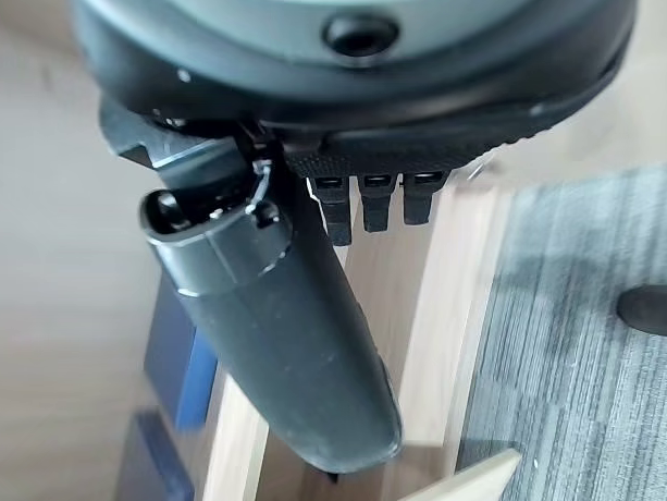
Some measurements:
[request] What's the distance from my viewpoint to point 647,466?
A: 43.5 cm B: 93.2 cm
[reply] A
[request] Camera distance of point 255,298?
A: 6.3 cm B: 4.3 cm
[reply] A
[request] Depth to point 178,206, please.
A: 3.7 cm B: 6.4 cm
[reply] B
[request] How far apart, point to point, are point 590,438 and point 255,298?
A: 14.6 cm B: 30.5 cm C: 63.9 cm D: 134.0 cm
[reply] C
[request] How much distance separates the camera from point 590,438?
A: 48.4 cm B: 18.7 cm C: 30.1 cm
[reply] A
